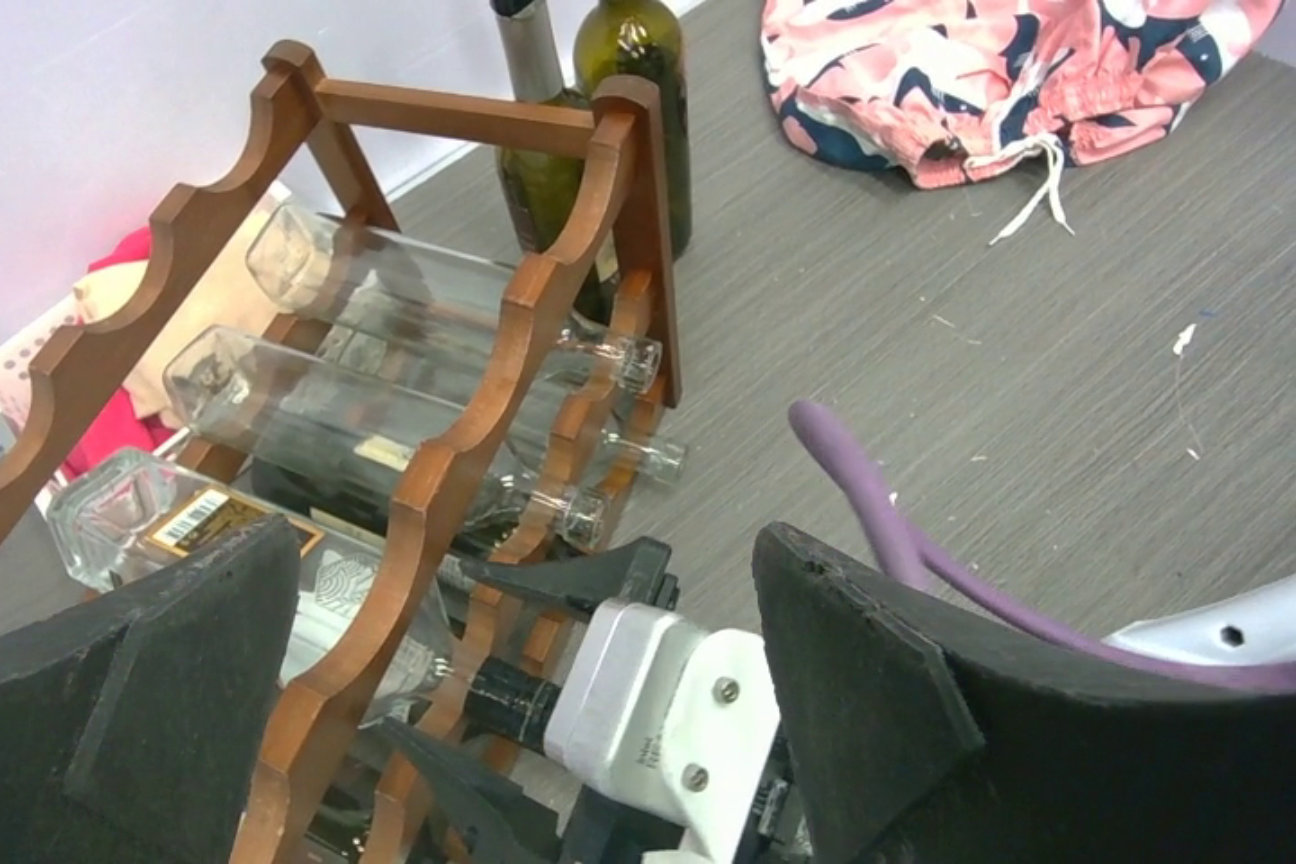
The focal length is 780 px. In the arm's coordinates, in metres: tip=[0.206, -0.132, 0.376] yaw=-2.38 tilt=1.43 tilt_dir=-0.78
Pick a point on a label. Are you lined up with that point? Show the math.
Label: pixel (215, 512)
Going straight down, the gripper lands at: (655, 788)
Offset right in the image: about -0.196 m
Offset up in the image: about 0.106 m
Image right, in the arm's axes = (cos(yaw), sin(yaw)) = (cos(-2.38), sin(-2.38)) = (-0.724, -0.690)
Image up, in the arm's axes = (-sin(yaw), cos(yaw)) = (0.690, -0.724)
Move = offset right * image right + offset up * image up = -0.196 * (-0.724, -0.690) + 0.106 * (0.690, -0.724) = (0.215, 0.058) m
Goal = tip + move = (0.206, -0.132) + (0.215, 0.058) = (0.421, -0.074) m
Length of the move = sqrt(0.215^2 + 0.058^2) = 0.223 m
Lined up (within 0.02 m)? 0.223 >= 0.02, so no
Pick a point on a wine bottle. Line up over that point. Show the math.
Wine bottle: pixel (274, 404)
Going straight down, the gripper lands at: (655, 788)
Offset right in the image: about -0.188 m
Offset up in the image: about 0.183 m
Image right, in the arm's axes = (cos(yaw), sin(yaw)) = (cos(-2.38), sin(-2.38)) = (-0.724, -0.690)
Image up, in the arm's axes = (-sin(yaw), cos(yaw)) = (0.690, -0.724)
Move = offset right * image right + offset up * image up = -0.188 * (-0.724, -0.690) + 0.183 * (0.690, -0.724) = (0.262, -0.003) m
Goal = tip + move = (0.206, -0.132) + (0.262, -0.003) = (0.468, -0.135) m
Length of the move = sqrt(0.262^2 + (-0.003)^2) = 0.262 m
Lined up before moving (within 0.02 m)? 0.262 >= 0.02, so no
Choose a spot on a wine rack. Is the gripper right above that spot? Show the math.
Wine rack: pixel (310, 107)
Going straight down, the gripper lands at: (655, 788)
Offset right in the image: about -0.155 m
Offset up in the image: about 0.334 m
Image right, in the arm's axes = (cos(yaw), sin(yaw)) = (cos(-2.38), sin(-2.38)) = (-0.724, -0.690)
Image up, in the arm's axes = (-sin(yaw), cos(yaw)) = (0.690, -0.724)
Move = offset right * image right + offset up * image up = -0.155 * (-0.724, -0.690) + 0.334 * (0.690, -0.724) = (0.343, -0.135) m
Goal = tip + move = (0.206, -0.132) + (0.343, -0.135) = (0.549, -0.267) m
Length of the move = sqrt(0.343^2 + (-0.135)^2) = 0.369 m
Lined up (within 0.02 m)? 0.369 >= 0.02, so no
